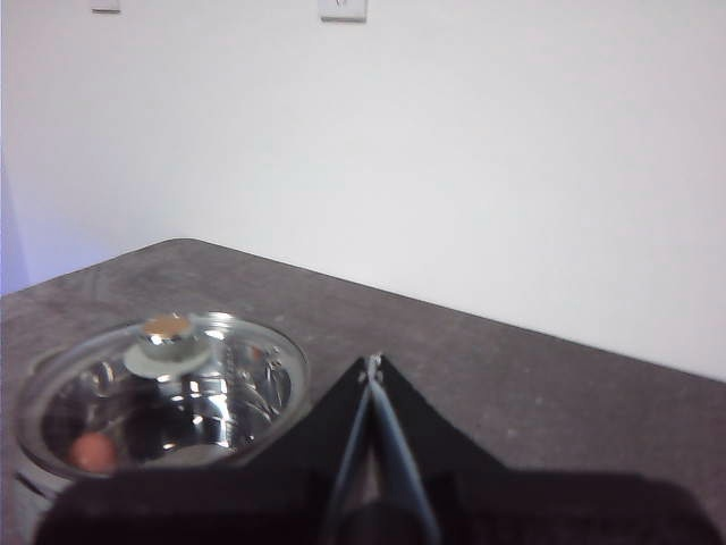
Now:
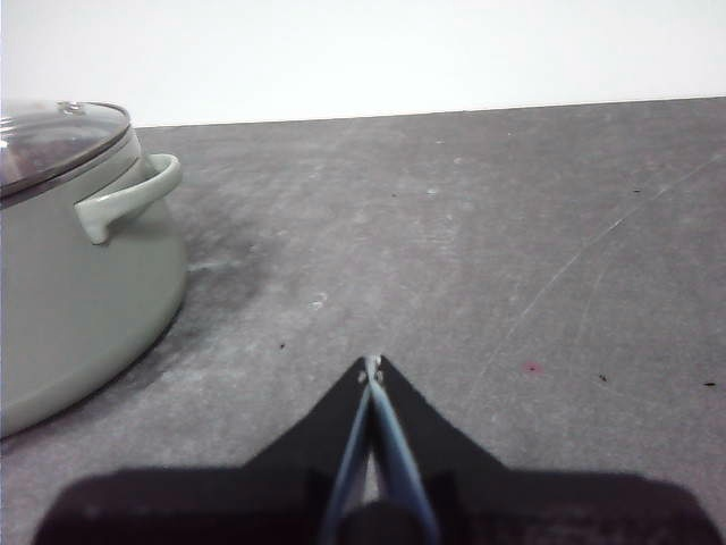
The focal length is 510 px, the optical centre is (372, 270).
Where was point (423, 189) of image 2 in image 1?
[503, 428]
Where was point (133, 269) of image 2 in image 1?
hidden
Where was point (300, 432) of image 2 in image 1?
on the gripper
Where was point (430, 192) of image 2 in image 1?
[508, 434]
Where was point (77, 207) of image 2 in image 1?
hidden
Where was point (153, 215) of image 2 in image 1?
hidden
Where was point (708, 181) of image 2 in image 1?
out of view
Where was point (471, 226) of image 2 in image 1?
hidden
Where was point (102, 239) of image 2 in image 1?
hidden
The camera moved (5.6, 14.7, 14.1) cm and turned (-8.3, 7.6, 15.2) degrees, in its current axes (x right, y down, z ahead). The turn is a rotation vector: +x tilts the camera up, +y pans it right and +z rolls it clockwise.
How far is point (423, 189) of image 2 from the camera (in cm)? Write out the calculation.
In image 1: (503, 428)
Lens distortion: small
Without the rotation = (503, 428) rotated by (8.3, -7.6, -15.2) degrees = (456, 319)
Disparity in y = 319 - 189 = 130 px
Pixels from centre = 319 - 270 = 49 px
Depth = (focal length * move down - pixels from centre * move ahead) / disparity = (510 * 14.7 - 49 * 14.1) / 130 = (7497 - 690.9) / 130 = 6806.1 / 130 = 52.4 cm
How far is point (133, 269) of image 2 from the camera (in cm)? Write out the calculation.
In image 1: hidden, so can't triangulate
Estimated depth ≈ 30.3 cm
